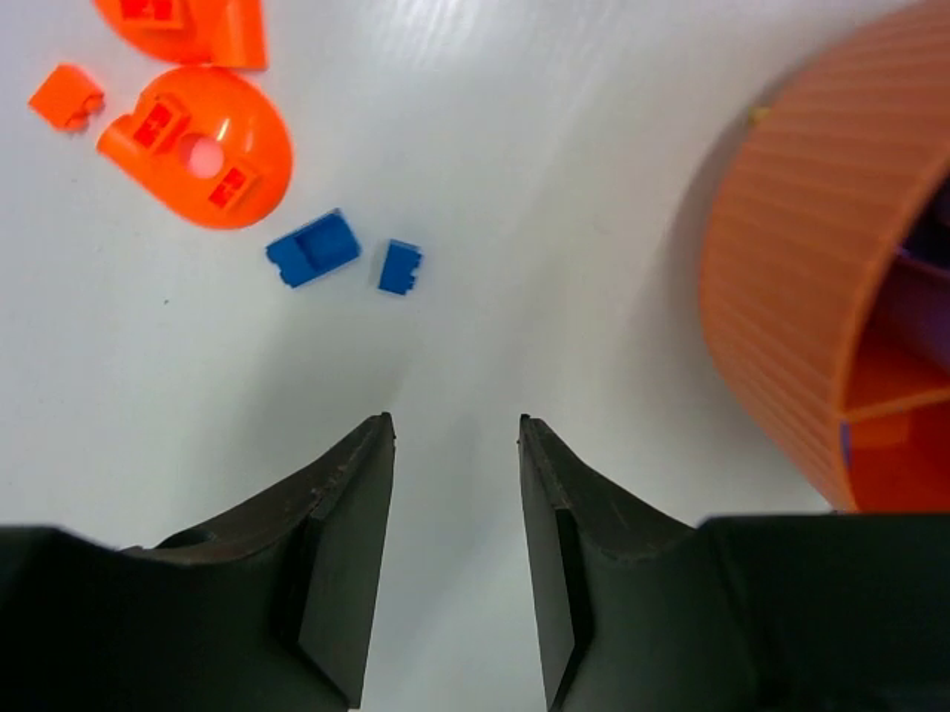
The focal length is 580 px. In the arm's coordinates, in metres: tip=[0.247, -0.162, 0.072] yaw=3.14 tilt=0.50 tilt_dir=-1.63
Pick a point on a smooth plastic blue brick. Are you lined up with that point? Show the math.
Smooth plastic blue brick: at (324, 244)
Going straight down, the gripper lands at: (455, 343)
Gap right in the picture ≈ -0.042 m
Gap up in the picture ≈ 0.038 m
Picture right, in the arm's axes = (cos(yaw), sin(yaw)) = (cos(3.14), sin(3.14)) = (-1.000, 0.002)
Picture up, in the arm's axes = (-sin(yaw), cos(yaw)) = (-0.002, -1.000)
Move = gap right × picture right + gap up × picture up = -0.042 × (-1.000, 0.002) + 0.038 × (-0.002, -1.000) = (0.042, -0.038) m
Goal = tip + move = (0.247, -0.162) + (0.042, -0.038) = (0.289, -0.200) m
Distance to move = √(0.042² + (-0.038)²) = 0.057 m
Lined up (within 0.02 m)? 0.057 ≥ 0.02, so no
